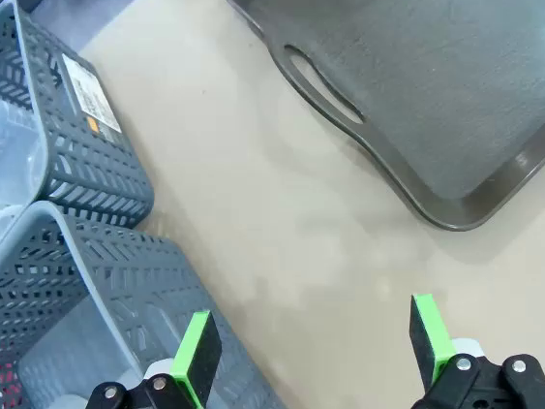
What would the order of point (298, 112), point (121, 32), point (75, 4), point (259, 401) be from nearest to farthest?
point (259, 401) < point (298, 112) < point (121, 32) < point (75, 4)

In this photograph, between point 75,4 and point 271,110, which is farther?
point 75,4

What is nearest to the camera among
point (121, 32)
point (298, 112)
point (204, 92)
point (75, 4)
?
point (298, 112)

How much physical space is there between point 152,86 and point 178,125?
0.05 m

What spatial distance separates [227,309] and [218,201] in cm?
8.3

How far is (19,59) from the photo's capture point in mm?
268

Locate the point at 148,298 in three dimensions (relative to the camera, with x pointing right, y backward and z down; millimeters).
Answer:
(-68, -179, 50)

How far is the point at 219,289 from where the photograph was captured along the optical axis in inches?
10.27

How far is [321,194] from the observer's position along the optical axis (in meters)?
0.25

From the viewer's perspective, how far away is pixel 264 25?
25.4 cm

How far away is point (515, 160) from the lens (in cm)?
20.6

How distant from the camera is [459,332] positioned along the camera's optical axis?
0.21 meters

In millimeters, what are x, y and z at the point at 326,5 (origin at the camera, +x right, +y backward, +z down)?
(45, -262, -168)

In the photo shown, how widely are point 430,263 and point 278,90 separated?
172 mm

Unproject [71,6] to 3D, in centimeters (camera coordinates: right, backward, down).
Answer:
(-129.4, -173.9, -127.4)

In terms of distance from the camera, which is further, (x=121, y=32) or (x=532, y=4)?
(x=121, y=32)

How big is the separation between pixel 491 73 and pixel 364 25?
10.8cm

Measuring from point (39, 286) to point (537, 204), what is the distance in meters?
0.37

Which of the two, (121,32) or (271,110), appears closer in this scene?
(271,110)

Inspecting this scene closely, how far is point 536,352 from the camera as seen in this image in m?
0.19

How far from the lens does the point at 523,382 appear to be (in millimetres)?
70

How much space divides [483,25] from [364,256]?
214 mm

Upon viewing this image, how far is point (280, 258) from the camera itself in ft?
0.83
